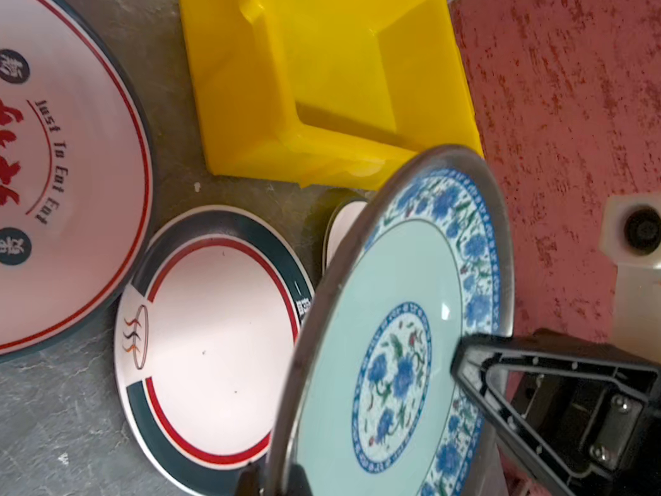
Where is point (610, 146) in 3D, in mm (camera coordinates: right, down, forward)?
(365, -127, 627)

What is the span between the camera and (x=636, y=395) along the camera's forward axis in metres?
0.19

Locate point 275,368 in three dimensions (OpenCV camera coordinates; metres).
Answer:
(-0.044, 0.086, 0.324)

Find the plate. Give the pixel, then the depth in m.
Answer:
[390, 372], 0.157 m

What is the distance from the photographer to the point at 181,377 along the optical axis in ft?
0.85

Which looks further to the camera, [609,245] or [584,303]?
[584,303]

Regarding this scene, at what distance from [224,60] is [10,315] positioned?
19.9cm

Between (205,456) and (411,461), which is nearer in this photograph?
(411,461)

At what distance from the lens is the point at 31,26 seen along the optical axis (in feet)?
0.72

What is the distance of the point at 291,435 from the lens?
81 millimetres

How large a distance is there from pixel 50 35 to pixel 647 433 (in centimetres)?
34.7

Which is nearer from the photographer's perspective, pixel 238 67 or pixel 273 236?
pixel 238 67

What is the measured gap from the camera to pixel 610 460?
190 mm

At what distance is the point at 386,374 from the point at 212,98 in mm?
230

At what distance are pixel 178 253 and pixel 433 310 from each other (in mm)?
171

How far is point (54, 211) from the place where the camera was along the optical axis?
0.709 feet

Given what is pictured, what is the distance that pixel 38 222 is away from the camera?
20.8 centimetres

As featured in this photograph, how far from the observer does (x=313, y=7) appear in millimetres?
484
